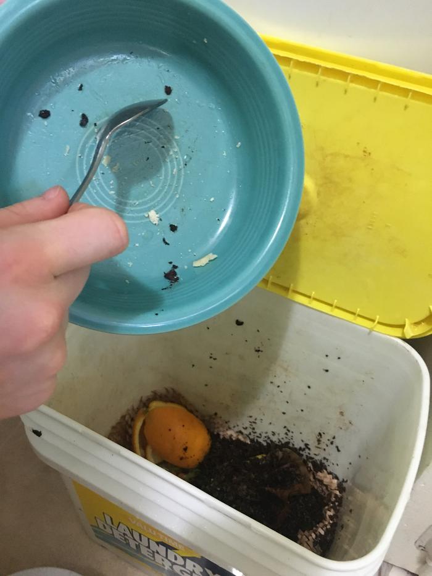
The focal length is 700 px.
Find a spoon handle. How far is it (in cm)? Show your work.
Location: (91, 170)
Endpoints: (70, 207), (107, 137)
Apparent size = sqrt((107 - 70)^2 + (207 - 137)^2) = 79 px
Physical size ≈ 4.6 cm
Depth = focal length * physical size / apparent size = 700 * 4.6 / 79 = 40.8 cm
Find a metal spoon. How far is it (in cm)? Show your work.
Location: (108, 133)
Endpoints: (69, 204), (165, 98)
Apparent size = sqrt((165 - 69)^2 + (204 - 98)^2) = 143 px
Physical size ≈ 8.6 cm
Depth = focal length * physical size / apparent size = 700 * 8.6 / 143 = 42.1 cm
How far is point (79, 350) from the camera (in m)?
0.532
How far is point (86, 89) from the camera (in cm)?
42.9
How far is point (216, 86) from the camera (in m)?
0.429
